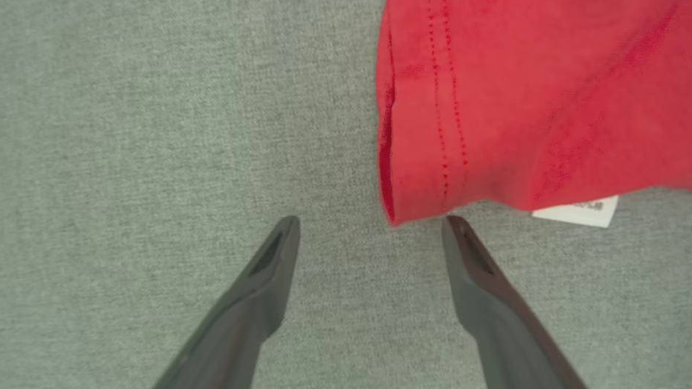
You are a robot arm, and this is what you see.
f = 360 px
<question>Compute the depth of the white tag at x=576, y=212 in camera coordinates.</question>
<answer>about 10.8 centimeters</answer>
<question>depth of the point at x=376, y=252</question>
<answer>about 11.7 centimeters</answer>
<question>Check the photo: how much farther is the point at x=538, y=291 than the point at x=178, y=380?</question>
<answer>about 5.1 centimeters</answer>
